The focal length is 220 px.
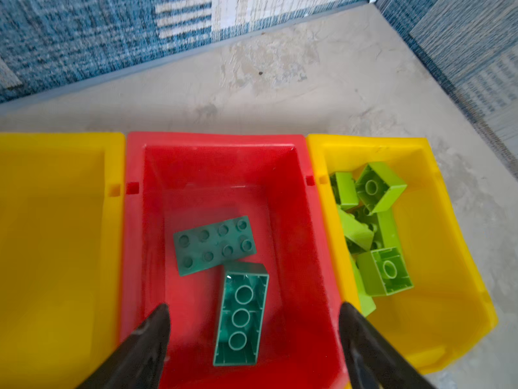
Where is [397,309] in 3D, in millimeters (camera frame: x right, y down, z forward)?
(137, 106, 223)

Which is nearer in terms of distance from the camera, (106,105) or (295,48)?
(106,105)

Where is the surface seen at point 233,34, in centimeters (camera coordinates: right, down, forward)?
(-3.6, -21.3, 30.2)

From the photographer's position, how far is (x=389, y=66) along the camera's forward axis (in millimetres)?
342

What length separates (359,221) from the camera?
226 millimetres

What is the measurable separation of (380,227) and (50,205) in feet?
0.940

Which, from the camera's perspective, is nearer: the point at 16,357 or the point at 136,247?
the point at 136,247

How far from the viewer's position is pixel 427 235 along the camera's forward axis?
7.59 inches

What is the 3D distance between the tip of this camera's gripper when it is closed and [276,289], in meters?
0.109

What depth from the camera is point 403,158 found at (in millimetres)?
204

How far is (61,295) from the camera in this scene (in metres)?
0.159

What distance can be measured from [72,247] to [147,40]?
0.216 metres

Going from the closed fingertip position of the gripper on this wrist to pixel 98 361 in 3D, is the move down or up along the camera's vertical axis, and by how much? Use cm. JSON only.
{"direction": "down", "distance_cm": 2.2}

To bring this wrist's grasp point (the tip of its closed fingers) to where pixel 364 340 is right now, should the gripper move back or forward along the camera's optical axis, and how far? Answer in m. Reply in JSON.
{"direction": "back", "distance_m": 0.019}

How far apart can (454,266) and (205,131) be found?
24.5cm

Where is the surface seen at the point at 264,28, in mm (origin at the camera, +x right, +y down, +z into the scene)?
(9, -226, 310)

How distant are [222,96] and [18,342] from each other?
0.835 feet

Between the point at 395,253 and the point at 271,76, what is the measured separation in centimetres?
22.8

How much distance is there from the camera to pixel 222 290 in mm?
158

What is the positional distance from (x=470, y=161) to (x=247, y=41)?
360mm

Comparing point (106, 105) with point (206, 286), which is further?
point (106, 105)

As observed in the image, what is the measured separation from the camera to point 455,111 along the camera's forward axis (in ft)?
1.156

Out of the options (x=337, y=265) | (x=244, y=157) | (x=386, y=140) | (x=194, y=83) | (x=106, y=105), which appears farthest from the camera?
(x=194, y=83)

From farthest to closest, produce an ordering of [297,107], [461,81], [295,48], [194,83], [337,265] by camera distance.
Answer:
[461,81] > [295,48] > [297,107] > [194,83] > [337,265]

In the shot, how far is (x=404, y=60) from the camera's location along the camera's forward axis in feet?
1.172

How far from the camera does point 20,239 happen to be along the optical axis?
16.1cm

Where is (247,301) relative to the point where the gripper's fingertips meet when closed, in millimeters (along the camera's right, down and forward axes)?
(-5, 23, 62)
